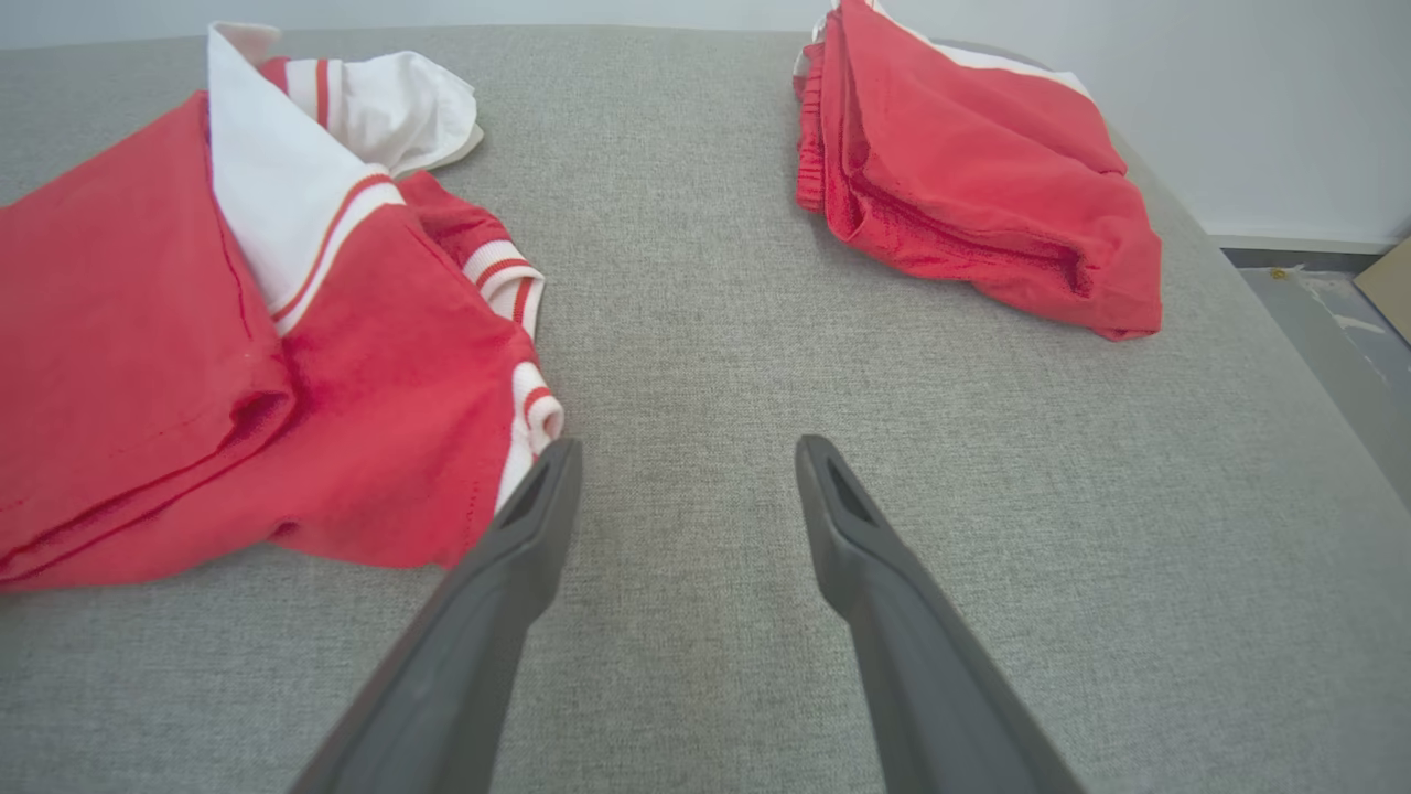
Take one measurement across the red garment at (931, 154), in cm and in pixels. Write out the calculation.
Physical size ≈ 15.2 cm
Edges: (803, 105), (1158, 241)
Size in pixels = √((1158 − 803)² + (241 − 105)²) = 380 px
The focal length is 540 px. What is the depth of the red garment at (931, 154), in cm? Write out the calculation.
Depth = focal length × physical size / size in pixels = 540 × 15.2 / 380 = 21.6 cm
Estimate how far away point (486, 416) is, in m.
0.14
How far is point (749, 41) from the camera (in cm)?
33.7
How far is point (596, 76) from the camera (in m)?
0.29
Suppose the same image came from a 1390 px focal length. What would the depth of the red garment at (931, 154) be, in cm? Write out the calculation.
Depth = focal length × physical size / size in pixels = 1390 × 15.2 / 380 = 55.6 cm
